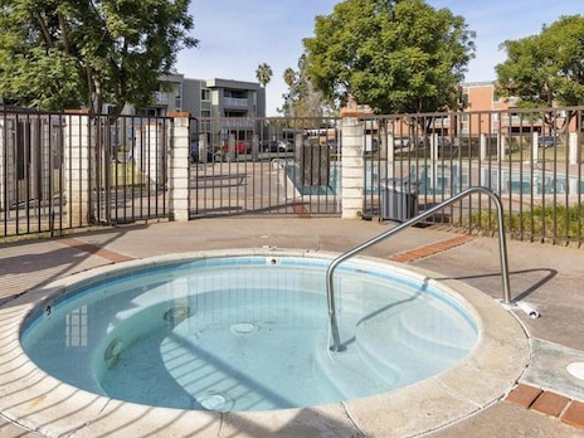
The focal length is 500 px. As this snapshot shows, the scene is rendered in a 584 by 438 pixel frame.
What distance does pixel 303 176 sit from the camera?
1071cm

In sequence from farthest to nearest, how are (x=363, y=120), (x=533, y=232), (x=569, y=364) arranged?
(x=363, y=120) > (x=533, y=232) > (x=569, y=364)

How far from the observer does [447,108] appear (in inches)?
1472

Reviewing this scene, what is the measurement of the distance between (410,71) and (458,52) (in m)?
9.98

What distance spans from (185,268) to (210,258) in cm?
36

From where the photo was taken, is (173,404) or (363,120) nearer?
(173,404)

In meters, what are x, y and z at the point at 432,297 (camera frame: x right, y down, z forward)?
(1.46, 0.82, 5.26)

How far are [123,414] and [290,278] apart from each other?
12.7ft

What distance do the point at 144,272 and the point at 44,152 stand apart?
9.47 m

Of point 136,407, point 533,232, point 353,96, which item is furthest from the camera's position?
point 353,96

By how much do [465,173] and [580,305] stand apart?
20.9 meters

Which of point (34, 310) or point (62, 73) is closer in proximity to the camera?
point (34, 310)

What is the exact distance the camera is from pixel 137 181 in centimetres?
1871

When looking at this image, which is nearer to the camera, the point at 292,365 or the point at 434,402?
the point at 434,402

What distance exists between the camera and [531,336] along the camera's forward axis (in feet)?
12.5

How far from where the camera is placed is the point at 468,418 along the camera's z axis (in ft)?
8.79

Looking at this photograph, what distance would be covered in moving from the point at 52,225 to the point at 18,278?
9.72 ft

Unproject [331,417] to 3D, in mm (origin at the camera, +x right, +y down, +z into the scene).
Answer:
(206, 1036, 2633)

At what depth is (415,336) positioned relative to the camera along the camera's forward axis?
15.1ft

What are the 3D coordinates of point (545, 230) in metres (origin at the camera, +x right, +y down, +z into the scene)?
(3.82, 0.18, 7.67)

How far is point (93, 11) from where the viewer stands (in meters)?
14.0

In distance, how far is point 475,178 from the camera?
69.3 ft

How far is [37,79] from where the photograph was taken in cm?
1340
